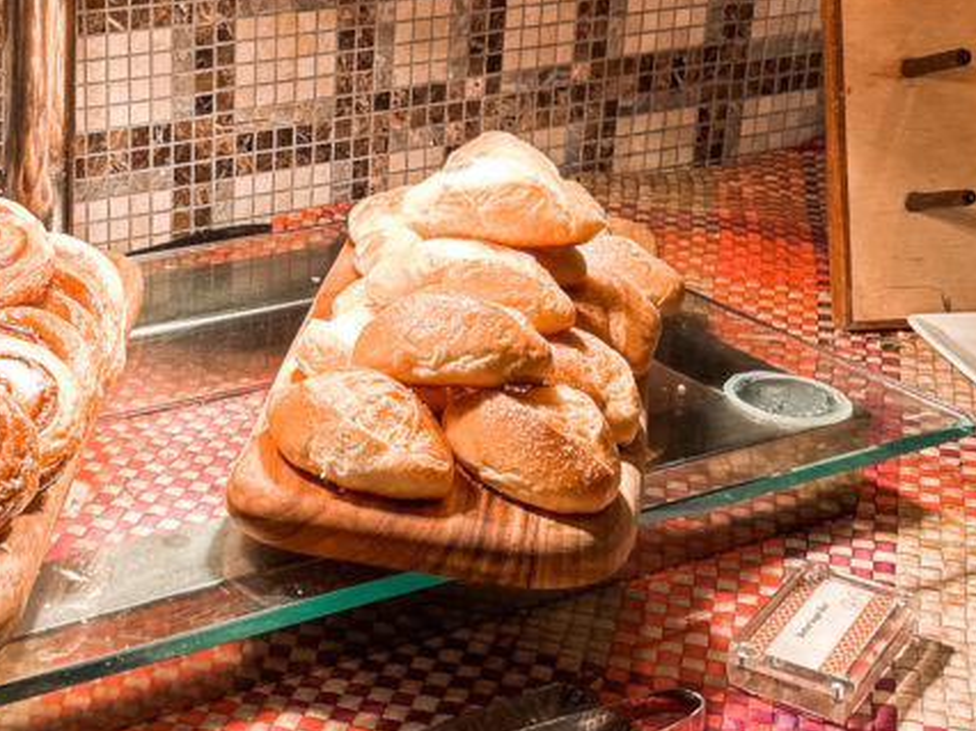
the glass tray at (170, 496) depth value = 1.23 m
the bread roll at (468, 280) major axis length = 0.11 m
